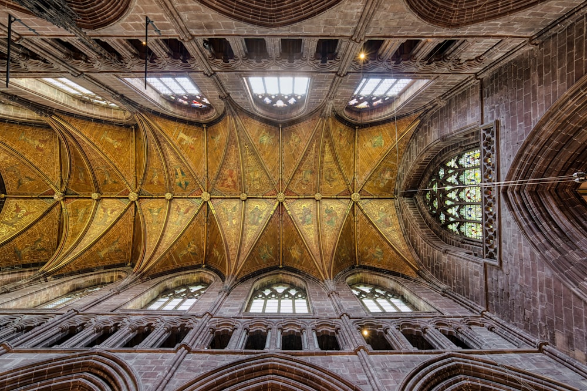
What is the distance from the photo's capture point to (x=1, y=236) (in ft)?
45.0

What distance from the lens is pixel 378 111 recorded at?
13375 mm

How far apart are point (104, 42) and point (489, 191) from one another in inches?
544

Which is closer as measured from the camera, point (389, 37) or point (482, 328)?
point (389, 37)

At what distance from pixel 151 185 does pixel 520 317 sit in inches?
688

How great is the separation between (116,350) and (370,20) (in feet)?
36.3

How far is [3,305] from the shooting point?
9.78 metres

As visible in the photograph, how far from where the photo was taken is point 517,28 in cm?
711

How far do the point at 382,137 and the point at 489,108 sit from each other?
17.6 feet

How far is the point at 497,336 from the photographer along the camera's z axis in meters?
8.09

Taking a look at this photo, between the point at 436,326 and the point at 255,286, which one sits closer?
the point at 436,326

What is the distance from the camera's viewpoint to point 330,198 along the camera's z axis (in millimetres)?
15453

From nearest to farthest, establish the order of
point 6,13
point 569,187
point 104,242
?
point 6,13
point 569,187
point 104,242

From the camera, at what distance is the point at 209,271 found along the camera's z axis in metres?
14.6

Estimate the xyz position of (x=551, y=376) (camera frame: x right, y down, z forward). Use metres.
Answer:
(6.19, 4.33, 6.31)

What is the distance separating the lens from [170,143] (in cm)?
1413

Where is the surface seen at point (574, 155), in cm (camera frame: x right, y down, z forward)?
(836, -120, 783)

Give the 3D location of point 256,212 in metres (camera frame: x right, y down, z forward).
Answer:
(-2.19, 0.98, 15.42)

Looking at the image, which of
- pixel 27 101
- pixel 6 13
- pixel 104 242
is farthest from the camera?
pixel 104 242

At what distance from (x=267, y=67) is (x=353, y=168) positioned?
8.37 metres

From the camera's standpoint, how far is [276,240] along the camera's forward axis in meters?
15.4

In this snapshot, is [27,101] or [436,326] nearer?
[436,326]

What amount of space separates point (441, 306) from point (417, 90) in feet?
27.9
